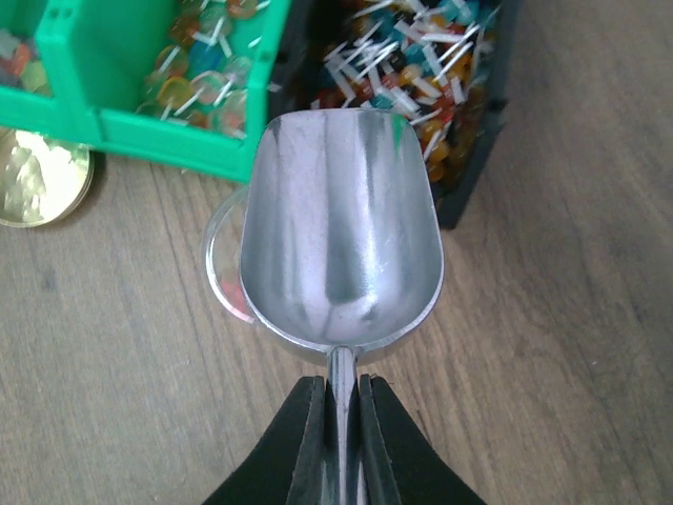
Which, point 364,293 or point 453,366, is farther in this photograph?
point 453,366

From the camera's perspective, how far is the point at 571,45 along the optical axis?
29.3 centimetres

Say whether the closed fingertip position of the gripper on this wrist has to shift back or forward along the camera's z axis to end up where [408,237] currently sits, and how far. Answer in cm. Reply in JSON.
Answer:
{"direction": "forward", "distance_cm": 2.6}

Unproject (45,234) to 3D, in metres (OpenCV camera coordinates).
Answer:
(-0.206, -0.013, 0.289)

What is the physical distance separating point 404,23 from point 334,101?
7.5 centimetres

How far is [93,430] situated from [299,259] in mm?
242

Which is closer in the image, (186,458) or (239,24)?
(186,458)

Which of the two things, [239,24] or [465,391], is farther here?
[239,24]

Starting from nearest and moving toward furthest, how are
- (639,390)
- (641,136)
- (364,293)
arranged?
(364,293), (639,390), (641,136)

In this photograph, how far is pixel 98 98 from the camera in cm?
24.5

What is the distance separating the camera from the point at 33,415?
27.2 centimetres

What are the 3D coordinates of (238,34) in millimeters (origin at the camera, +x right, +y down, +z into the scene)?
(-70, -158, 296)

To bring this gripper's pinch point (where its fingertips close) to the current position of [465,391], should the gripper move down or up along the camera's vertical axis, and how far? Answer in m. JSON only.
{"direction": "down", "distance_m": 0.055}

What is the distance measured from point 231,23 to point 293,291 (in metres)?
0.264

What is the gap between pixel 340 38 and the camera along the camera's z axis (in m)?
0.288

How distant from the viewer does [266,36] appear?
21.5cm

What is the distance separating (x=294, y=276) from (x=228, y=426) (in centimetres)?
19.3

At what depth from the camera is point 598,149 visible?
0.281m

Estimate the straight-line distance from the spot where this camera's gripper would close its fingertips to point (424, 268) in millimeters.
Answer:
43

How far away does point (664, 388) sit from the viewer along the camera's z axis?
25.8cm

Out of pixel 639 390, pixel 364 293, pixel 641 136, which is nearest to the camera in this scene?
pixel 364 293

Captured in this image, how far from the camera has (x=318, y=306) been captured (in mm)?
112

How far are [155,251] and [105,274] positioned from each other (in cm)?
3.8

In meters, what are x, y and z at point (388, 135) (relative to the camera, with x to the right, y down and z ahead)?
(0.018, -0.039, 0.137)

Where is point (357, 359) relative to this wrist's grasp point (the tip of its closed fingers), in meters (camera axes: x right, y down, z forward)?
(0.004, -0.009, 0.004)

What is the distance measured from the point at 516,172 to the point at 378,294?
0.213 metres

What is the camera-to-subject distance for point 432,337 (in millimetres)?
268
